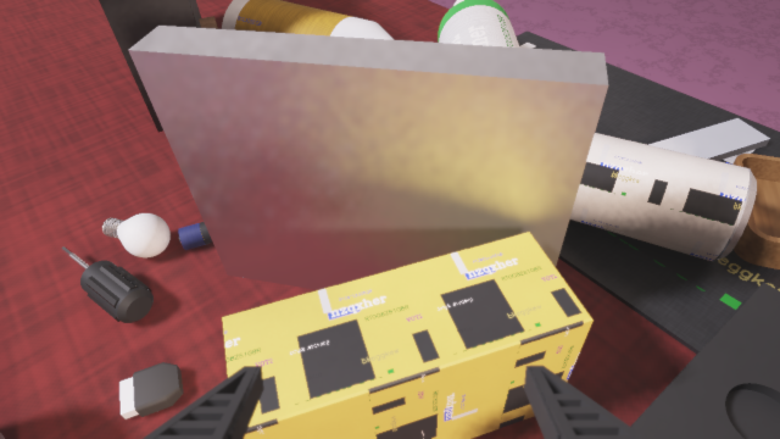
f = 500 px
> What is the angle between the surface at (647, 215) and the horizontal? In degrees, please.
76 deg.
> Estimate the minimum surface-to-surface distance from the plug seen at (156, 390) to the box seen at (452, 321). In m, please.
0.041 m.
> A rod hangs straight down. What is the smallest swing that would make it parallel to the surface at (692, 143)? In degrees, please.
90 deg.
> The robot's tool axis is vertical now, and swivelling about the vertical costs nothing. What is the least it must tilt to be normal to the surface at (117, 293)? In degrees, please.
7 deg.
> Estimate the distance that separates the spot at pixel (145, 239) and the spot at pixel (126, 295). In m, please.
0.041 m.
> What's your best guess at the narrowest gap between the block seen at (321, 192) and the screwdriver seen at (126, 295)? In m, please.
0.040 m.
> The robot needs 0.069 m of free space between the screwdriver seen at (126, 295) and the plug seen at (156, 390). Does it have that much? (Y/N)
N.
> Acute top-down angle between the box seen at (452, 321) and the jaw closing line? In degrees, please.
18 deg.
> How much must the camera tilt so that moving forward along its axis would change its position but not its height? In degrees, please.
45 deg.
